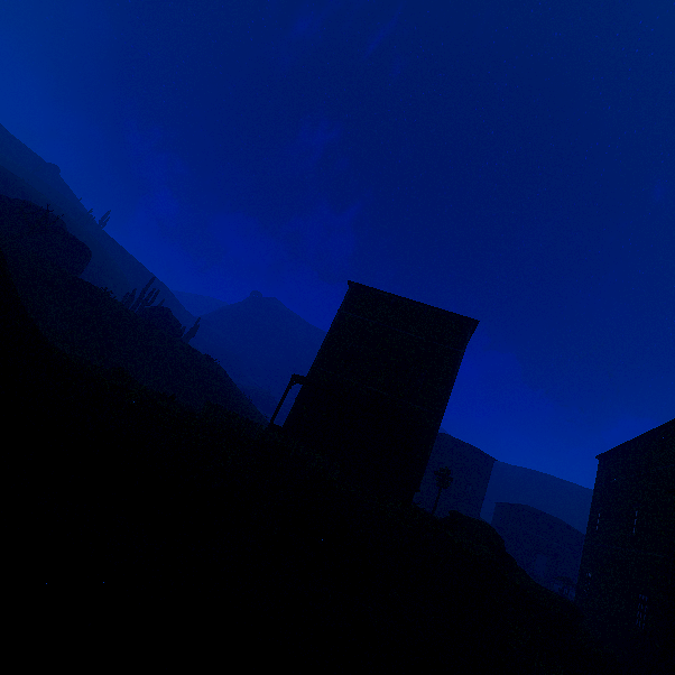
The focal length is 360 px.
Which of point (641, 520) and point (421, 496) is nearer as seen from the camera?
point (641, 520)

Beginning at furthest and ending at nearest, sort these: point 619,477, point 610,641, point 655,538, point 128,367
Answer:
point 128,367 → point 619,477 → point 610,641 → point 655,538

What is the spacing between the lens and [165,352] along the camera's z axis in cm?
3345

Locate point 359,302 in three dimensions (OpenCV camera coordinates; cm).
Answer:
(145, -226, 2305)

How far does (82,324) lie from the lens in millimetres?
25502

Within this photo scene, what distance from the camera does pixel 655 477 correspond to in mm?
17848

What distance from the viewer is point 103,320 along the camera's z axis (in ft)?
89.3

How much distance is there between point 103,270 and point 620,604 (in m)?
70.0

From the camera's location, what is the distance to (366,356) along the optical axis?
21571 mm

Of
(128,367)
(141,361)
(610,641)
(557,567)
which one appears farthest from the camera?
(557,567)

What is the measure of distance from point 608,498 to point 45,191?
93815 mm

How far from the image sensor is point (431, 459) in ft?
145

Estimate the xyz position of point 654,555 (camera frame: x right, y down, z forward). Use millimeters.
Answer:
(14169, 9744, 15956)

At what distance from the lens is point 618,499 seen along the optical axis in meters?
21.5

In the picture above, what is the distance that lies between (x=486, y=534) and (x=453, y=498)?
27.8 m

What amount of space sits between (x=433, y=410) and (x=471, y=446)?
98.9 feet

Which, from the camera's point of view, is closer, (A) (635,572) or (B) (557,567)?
(A) (635,572)

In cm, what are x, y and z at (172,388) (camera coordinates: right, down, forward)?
(-1391, 432, 3044)

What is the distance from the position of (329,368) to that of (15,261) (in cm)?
2213

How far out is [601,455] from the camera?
26096 millimetres

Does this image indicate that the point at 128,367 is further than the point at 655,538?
Yes

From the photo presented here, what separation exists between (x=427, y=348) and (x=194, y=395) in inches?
836

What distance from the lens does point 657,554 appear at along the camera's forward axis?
1573 cm
